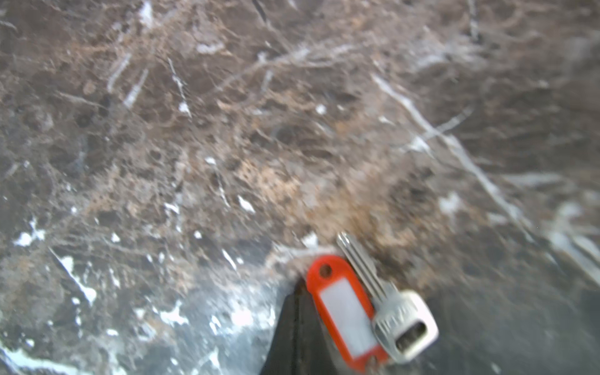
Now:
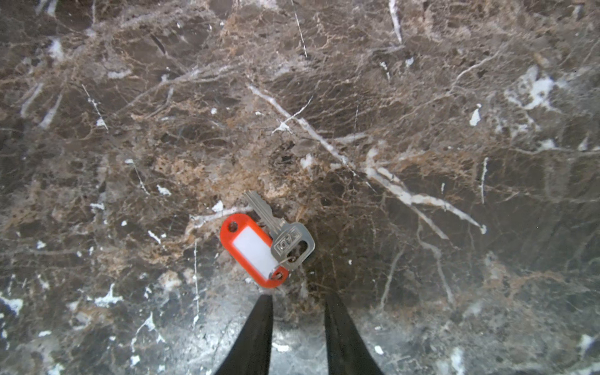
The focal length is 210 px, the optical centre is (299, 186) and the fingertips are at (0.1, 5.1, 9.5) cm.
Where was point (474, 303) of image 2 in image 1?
out of view
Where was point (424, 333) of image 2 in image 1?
out of view
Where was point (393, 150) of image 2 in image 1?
out of view
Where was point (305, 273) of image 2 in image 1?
[421, 364]
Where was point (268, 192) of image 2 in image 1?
[382, 236]
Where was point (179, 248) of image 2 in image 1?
[256, 281]
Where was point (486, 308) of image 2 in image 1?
out of view
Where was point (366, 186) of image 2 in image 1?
[546, 261]
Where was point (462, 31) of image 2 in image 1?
out of view
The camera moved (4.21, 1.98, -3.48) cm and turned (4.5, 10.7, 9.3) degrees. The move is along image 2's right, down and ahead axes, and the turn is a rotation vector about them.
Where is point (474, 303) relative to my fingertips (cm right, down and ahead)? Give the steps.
Same point in image 1: out of view, so can't triangulate
Estimated depth: about 12.6 cm
Right of the camera: about 10.6 cm
Down from the camera: about 6.6 cm
Offset = (right, down, depth) - fingertips = (10.6, 6.6, 12.6) - (0.1, 5.1, 9.5) = (10.5, 1.5, 3.1) cm
Between the fingers? no
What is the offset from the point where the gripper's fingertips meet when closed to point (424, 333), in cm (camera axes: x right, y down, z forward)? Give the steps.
Same point in image 1: out of view, so can't triangulate
Estimated depth: about 12.4 cm
Right of the camera: about 7.4 cm
Down from the camera: about 8.1 cm
Offset = (right, down, depth) - fingertips = (7.4, 8.1, 12.4) - (0.1, 5.1, 9.5) = (7.3, 3.0, 2.9) cm
Between the fingers? no
